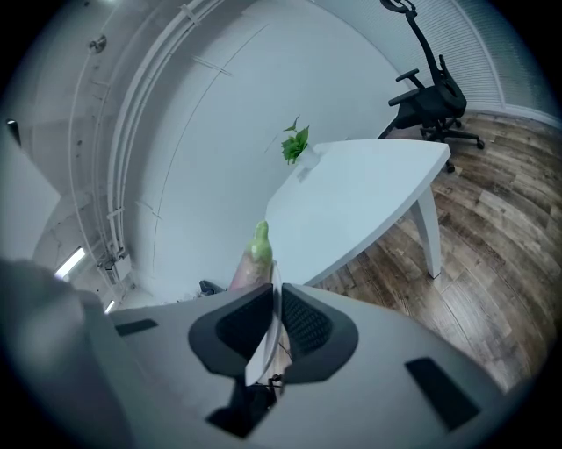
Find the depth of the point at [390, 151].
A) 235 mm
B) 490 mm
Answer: A
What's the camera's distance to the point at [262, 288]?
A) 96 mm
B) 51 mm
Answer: A
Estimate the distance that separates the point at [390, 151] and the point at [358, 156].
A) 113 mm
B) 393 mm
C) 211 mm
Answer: A
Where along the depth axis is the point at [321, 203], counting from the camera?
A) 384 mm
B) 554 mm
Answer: A
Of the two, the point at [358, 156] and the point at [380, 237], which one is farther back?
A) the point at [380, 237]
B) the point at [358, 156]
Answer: A
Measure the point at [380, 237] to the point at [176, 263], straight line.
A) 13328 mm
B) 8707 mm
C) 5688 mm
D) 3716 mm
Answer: D
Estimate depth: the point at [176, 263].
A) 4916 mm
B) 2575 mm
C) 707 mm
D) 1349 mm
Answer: B
